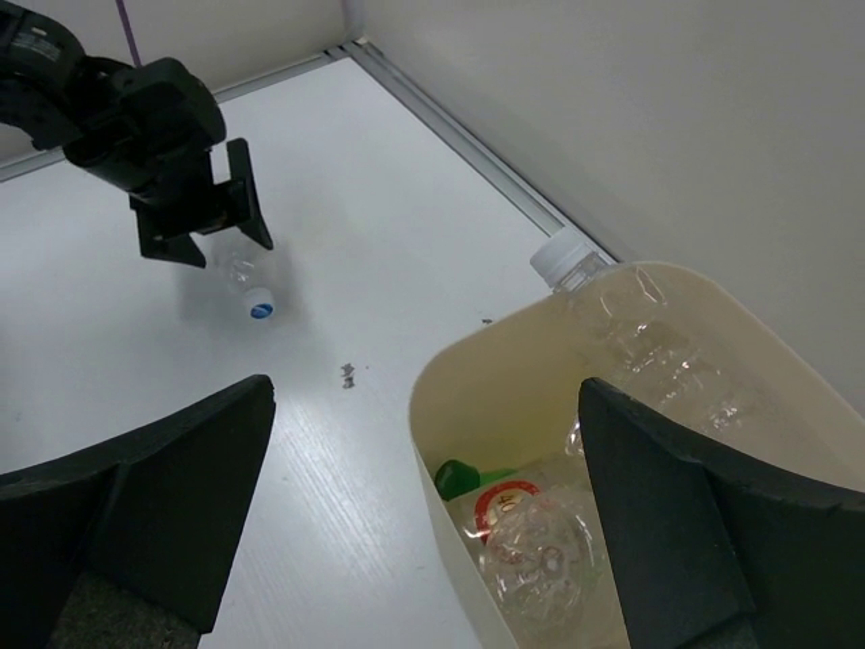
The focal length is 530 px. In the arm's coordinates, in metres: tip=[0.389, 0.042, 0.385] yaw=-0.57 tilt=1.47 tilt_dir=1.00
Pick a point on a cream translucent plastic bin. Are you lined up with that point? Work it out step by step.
Cream translucent plastic bin: pixel (493, 402)
Going straight down, the gripper lands at: (420, 587)
Error right in the picture ~ 0.045 m
Error up in the picture ~ 0.084 m
Picture right, in the arm's axes = (cos(yaw), sin(yaw)) = (cos(-0.57), sin(-0.57)) = (0.842, -0.540)
Picture up, in the arm's axes = (-sin(yaw), cos(yaw)) = (0.540, 0.842)
Move = error right * picture right + error up * picture up = 0.045 * (0.842, -0.540) + 0.084 * (0.540, 0.842) = (0.083, 0.046) m
Goal = tip + move = (0.389, 0.042) + (0.083, 0.046) = (0.472, 0.088) m
Length of the move = sqrt(0.083**2 + 0.046**2) = 0.095 m
Lined up (within 0.02 m)? 0.095 >= 0.02, so no
